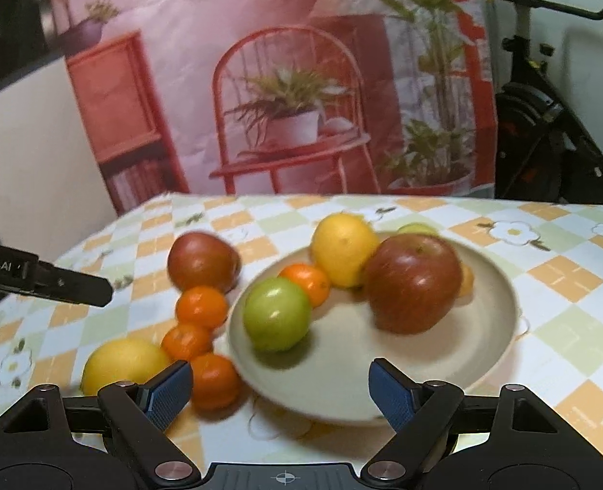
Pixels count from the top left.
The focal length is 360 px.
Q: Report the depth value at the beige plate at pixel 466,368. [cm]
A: 18.8
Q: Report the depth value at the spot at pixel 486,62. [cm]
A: 98.6
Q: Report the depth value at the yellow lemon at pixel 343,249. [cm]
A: 25.9
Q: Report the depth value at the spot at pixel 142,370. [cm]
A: 18.0
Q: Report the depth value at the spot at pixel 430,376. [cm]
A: 19.2
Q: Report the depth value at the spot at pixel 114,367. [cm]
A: 17.8
